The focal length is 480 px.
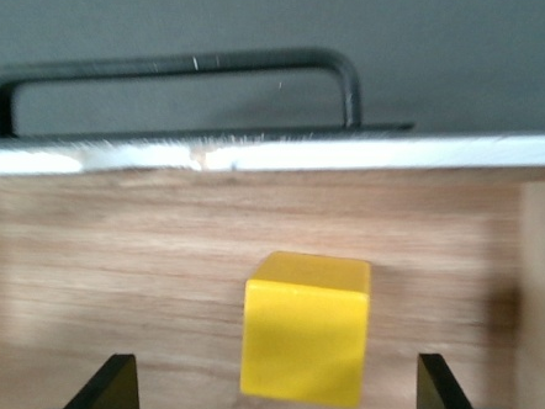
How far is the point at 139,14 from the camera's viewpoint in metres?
0.336

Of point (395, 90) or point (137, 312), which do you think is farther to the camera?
point (395, 90)

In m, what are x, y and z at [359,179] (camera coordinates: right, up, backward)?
(0.039, 0.011, -0.214)

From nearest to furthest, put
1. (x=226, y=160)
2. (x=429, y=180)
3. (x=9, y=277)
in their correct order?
(x=226, y=160), (x=429, y=180), (x=9, y=277)

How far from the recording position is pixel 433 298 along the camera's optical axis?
0.715 feet

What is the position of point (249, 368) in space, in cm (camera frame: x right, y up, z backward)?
(-0.8, -6.1, -17.9)

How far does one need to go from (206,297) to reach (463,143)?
14.6 centimetres

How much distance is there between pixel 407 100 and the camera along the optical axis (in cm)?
31.8

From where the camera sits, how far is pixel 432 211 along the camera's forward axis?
0.210 meters

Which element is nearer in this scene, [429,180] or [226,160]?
[226,160]

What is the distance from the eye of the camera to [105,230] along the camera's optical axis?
9.47 inches

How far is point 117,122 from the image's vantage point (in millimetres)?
355

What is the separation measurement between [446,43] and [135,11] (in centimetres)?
21.5

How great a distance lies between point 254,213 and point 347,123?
66mm

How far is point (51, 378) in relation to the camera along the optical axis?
0.261m

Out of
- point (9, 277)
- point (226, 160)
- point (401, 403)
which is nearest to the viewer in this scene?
point (226, 160)

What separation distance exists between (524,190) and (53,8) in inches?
13.02

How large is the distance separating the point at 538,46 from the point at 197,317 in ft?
0.882

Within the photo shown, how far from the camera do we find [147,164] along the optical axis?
17.8 cm

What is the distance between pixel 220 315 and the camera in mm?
238

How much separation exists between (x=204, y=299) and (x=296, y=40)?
0.187m

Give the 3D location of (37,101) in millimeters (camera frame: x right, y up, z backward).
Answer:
(-174, 76, -362)

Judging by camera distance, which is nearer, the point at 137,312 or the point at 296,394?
the point at 296,394
